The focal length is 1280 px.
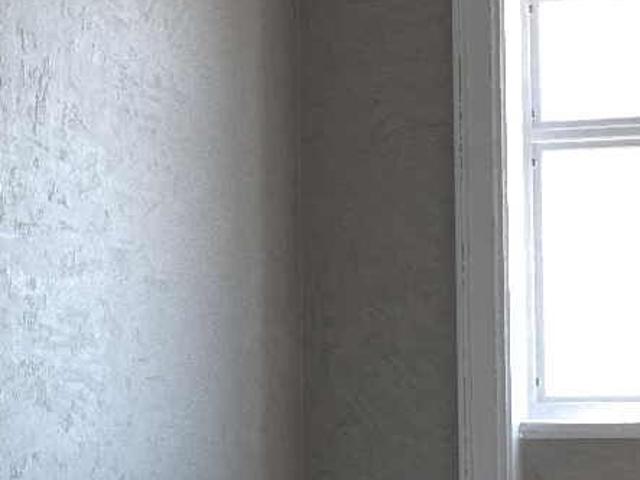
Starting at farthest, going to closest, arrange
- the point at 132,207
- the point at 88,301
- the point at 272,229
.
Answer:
the point at 272,229, the point at 132,207, the point at 88,301

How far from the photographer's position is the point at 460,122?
5.11m

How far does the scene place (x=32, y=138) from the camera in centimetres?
345

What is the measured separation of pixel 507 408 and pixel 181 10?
1934mm

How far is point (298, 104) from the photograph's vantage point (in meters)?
5.37

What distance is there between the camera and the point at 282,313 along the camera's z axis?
509 cm

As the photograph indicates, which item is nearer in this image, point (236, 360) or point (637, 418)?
point (236, 360)

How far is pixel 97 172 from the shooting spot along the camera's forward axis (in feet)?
12.3

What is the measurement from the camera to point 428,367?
5.09 metres

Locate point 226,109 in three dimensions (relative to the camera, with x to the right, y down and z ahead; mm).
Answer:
(-321, -458, 4651)

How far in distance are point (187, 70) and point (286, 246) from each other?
1041 mm

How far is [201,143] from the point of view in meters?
4.44

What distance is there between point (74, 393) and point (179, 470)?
0.70m

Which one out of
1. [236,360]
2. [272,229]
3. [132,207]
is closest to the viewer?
[132,207]

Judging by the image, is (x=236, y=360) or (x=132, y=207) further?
(x=236, y=360)

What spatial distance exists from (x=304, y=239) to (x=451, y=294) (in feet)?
2.16

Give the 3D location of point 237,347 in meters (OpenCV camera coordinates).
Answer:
(-0.29, 0.38, 4.65)

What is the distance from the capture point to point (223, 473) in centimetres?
448

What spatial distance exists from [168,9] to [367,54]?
49.0 inches

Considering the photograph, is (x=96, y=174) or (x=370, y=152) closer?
(x=96, y=174)

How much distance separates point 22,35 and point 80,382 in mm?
923

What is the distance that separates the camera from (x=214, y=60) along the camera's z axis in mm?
4574

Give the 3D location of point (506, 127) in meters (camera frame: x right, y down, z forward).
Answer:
(0.74, -0.45, 5.08)
